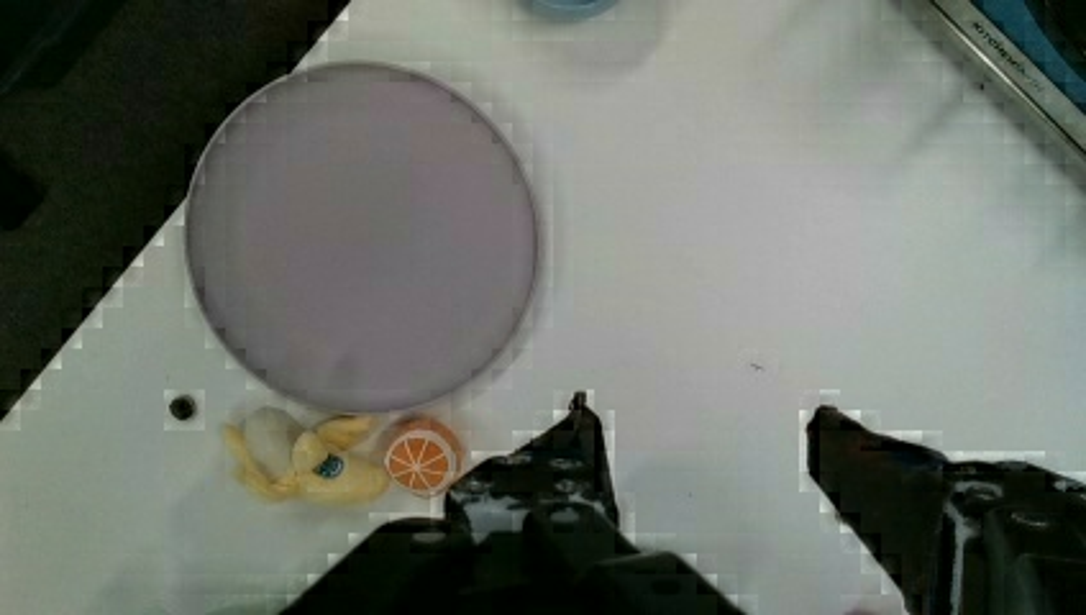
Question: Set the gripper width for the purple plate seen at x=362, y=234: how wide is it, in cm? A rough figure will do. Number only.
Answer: 23

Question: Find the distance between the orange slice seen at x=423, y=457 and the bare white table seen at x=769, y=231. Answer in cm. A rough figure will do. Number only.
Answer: 29

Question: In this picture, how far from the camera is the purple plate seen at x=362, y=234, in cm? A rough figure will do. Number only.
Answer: 53

